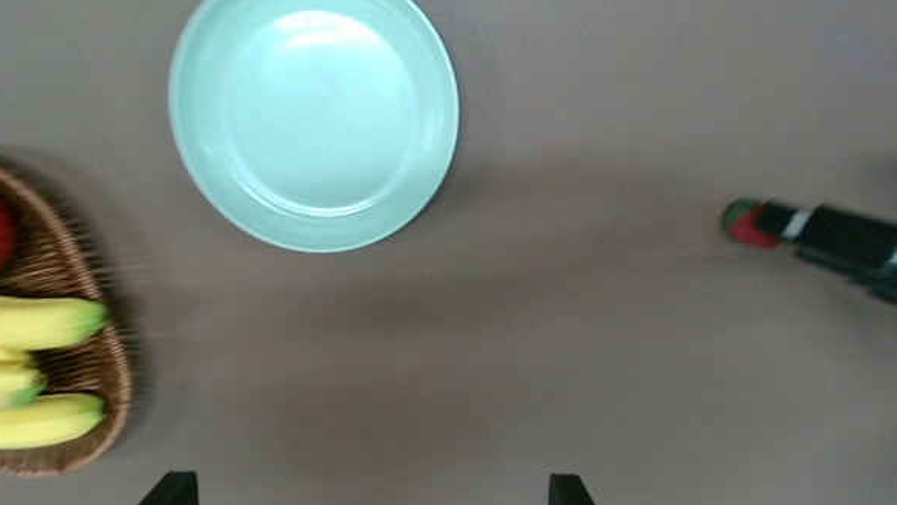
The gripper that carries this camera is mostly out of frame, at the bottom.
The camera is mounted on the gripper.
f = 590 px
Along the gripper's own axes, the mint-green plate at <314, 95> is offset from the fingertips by 6.1 centimetres to the left, 15.8 centimetres up and 27.3 centimetres forward.
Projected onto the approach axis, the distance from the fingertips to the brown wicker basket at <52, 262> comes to 30.3 centimetres.
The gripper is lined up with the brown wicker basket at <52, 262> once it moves 27.4 centimetres to the left and 3.6 centimetres up.
